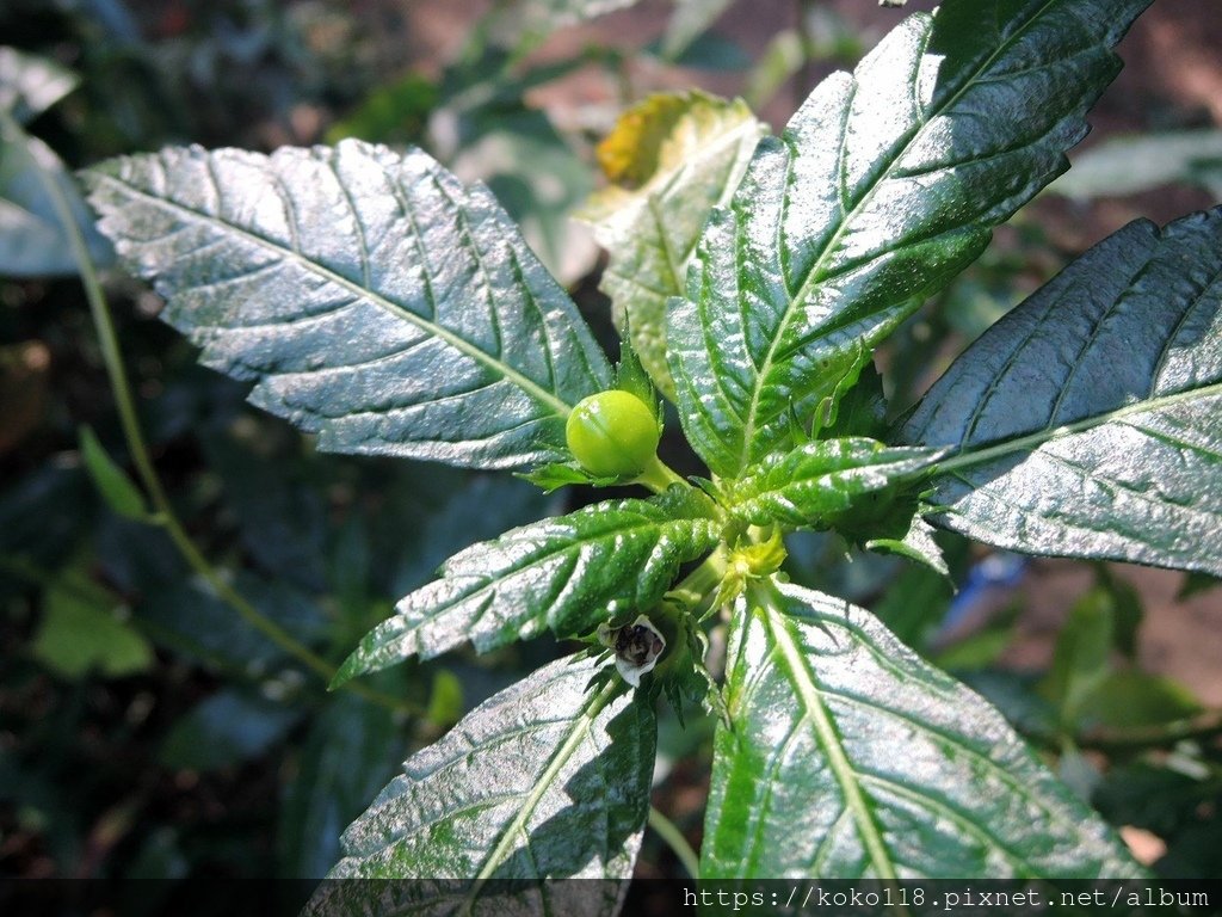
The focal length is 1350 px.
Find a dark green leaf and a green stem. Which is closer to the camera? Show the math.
Dark green leaf: at (359, 299), depth ≈ 11.2 cm
Green stem: at (674, 842), depth ≈ 14.7 cm
Depths: 11.2 < 14.7
Closer to the camera: dark green leaf
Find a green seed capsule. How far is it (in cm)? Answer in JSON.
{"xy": [612, 435], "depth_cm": 10.0}
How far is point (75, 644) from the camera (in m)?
0.192
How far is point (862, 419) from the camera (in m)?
0.102
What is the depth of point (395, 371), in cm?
11.0
